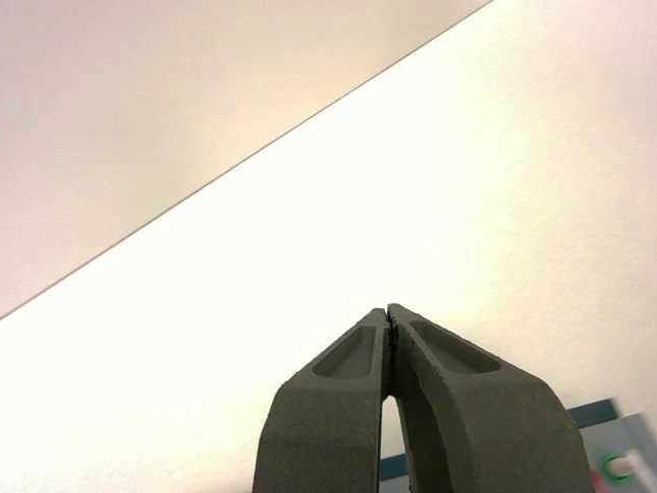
Q1. What's the distance to the box @ <632, 467> from the camera position?
A1. Roughly 200 mm from the viewpoint.

Q2. Which lies at a shorter distance from the camera: the point at <276, 211> or the point at <591, 248>?
A2. Pretty sure it's the point at <591, 248>.

Q3. If I'm looking through this camera, how far away is the point at <452, 238>?
A3. 375 mm, roughly.

Q4. When you look at this picture and think about how far things are from the camera, which would you say is nearer, the point at <525, 429> or the point at <652, 294>?
A4. The point at <525, 429> is the nearer one.

Q5. I want to know how far the point at <518, 102> is from the camera.
A5. About 438 mm.

Q6. Tell me if the point at <240, 70> is beyond 180 mm from the camera. Reply YES or NO.
A6. YES

Q7. Based on this photo, what's the distance between the box @ <632, 467> and the point at <591, 248>?
A7. About 194 mm.

Q8. I need the actual distance from the point at <518, 102> to the point at <525, 429>, not the on-screen one.
A8. Best guess: 450 mm.

